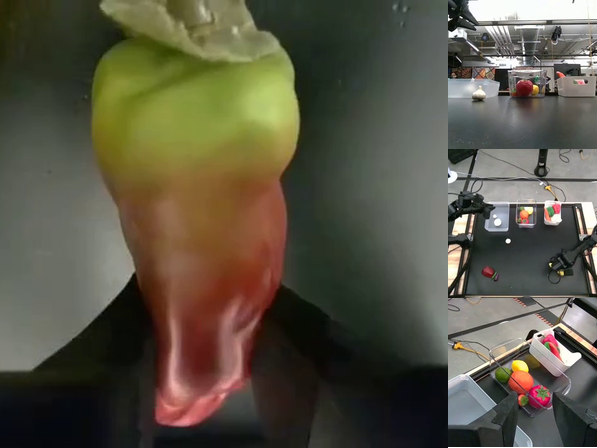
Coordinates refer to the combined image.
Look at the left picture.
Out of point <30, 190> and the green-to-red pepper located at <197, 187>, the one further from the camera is point <30, 190>.
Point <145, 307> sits 8.0 cm from the camera.
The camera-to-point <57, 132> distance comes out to 9.0 cm.
